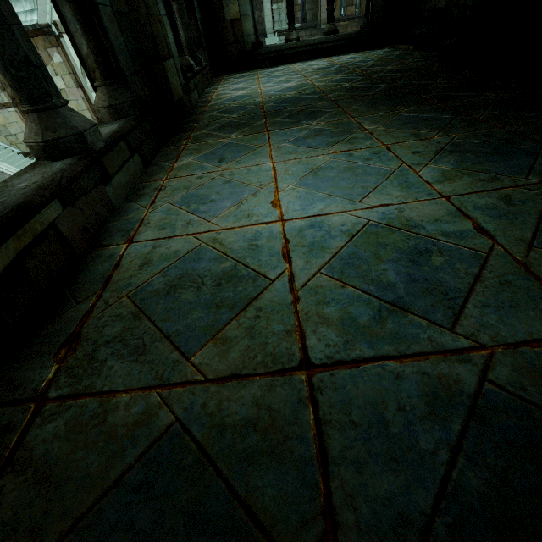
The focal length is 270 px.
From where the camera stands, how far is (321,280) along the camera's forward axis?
111cm

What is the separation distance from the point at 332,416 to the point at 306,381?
0.38ft

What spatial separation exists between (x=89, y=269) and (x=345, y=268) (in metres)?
1.26

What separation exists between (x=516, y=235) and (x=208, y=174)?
6.24 feet

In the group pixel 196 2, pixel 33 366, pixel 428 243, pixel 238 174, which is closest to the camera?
pixel 33 366

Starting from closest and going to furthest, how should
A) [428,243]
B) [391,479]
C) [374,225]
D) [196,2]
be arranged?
[391,479], [428,243], [374,225], [196,2]

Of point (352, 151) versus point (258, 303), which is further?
point (352, 151)

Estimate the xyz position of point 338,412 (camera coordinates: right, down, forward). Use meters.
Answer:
(0.18, 0.38, 0.73)

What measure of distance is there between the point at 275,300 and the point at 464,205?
1.09 meters

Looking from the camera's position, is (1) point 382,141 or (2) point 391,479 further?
(1) point 382,141

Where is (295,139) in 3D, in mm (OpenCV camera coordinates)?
(220, -1203, 2475)

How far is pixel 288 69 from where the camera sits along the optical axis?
20.2ft

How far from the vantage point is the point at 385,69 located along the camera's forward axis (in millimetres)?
4504

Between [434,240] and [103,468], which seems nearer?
[103,468]

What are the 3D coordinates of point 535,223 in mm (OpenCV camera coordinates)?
(1160, -206, 1188)

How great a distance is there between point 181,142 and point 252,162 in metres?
1.18

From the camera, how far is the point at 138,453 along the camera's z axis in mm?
723

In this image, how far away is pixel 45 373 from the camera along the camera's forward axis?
949mm

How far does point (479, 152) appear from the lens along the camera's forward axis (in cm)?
178

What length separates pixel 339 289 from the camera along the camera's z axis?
1059mm

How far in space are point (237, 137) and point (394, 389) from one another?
271cm

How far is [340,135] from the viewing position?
93.7 inches

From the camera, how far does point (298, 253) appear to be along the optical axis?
1.25 metres
